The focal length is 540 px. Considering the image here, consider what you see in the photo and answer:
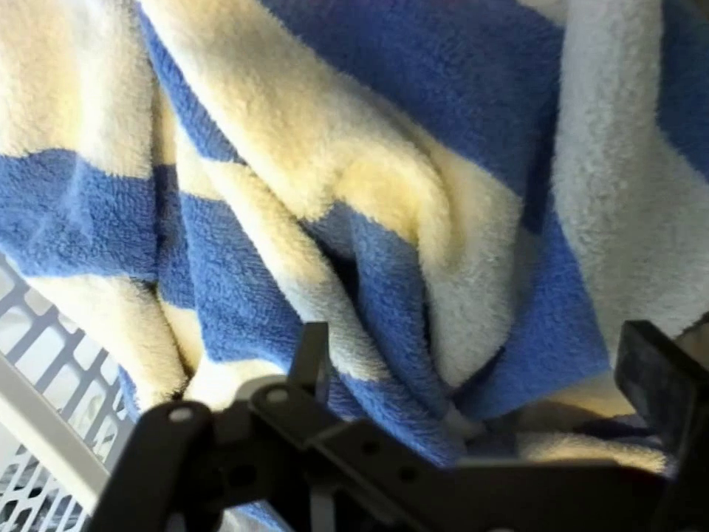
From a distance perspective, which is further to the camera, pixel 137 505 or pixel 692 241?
pixel 692 241

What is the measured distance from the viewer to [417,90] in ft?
0.598

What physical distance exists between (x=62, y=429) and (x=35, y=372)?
0.054 metres

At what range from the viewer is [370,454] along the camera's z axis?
89 mm

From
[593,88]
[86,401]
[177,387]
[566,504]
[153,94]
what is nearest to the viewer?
[566,504]

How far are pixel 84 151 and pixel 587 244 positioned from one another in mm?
198

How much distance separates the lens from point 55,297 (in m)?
0.269

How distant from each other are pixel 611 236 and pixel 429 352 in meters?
0.075

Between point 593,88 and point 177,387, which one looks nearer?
point 593,88

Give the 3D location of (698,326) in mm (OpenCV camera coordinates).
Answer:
(194, 34, 299)

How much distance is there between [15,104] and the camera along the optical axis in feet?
0.752

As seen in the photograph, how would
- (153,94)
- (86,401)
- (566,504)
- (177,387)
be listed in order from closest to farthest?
1. (566,504)
2. (153,94)
3. (177,387)
4. (86,401)

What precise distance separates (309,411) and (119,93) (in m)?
0.159

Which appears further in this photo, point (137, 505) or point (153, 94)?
point (153, 94)

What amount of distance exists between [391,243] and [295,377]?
0.072m

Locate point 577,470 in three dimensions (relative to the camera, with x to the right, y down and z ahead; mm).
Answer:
(39, 36, 93)

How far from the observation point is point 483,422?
0.248m

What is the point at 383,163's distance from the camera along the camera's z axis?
182 millimetres

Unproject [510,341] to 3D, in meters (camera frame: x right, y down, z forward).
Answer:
(0.059, 0.029, 0.202)

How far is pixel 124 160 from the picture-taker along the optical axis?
217 mm

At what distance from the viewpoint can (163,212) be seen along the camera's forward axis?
0.786 feet

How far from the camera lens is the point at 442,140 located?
0.601 feet

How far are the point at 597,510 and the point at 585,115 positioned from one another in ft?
0.434
